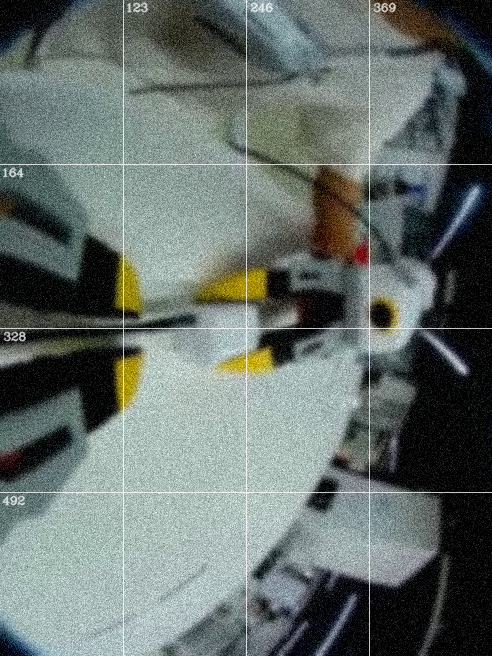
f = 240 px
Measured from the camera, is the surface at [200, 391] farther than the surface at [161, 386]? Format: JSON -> {"estimate": true}
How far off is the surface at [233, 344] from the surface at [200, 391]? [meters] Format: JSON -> {"estimate_m": 0.065}
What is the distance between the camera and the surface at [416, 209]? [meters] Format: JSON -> {"estimate_m": 4.810}
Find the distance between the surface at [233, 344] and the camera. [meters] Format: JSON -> {"estimate_m": 0.151}
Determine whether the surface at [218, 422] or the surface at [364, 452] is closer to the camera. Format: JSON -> {"estimate": "surface at [218, 422]"}
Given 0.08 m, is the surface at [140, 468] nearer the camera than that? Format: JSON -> {"estimate": false}
